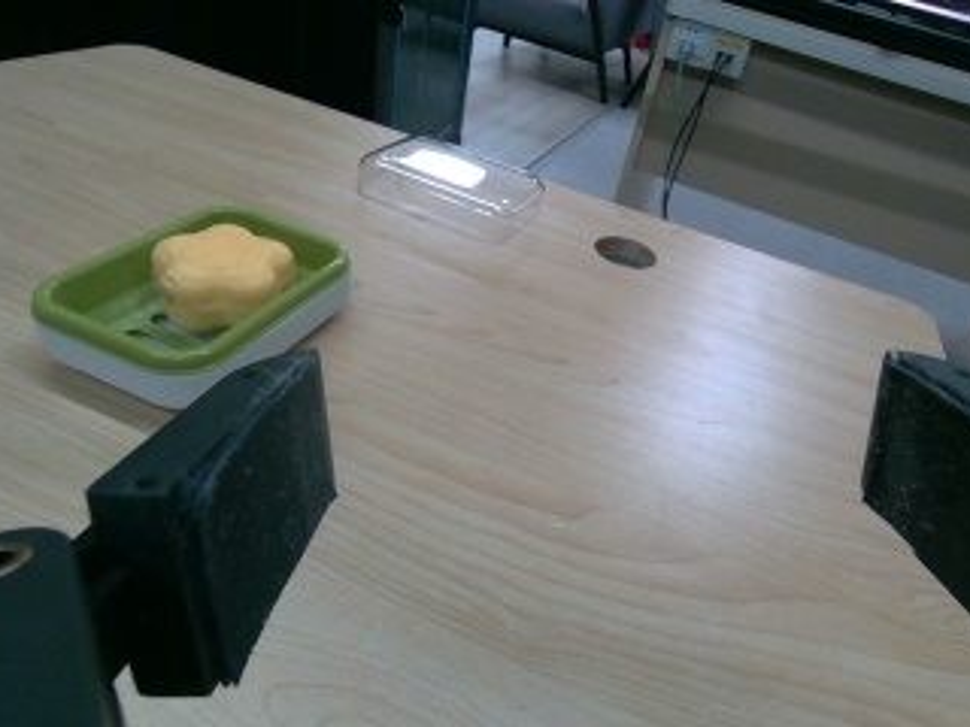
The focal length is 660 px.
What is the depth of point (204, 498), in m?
0.06
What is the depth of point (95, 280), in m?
0.31
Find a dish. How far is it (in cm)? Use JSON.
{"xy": [104, 334], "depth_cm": 27.7}
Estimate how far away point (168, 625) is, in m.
0.06
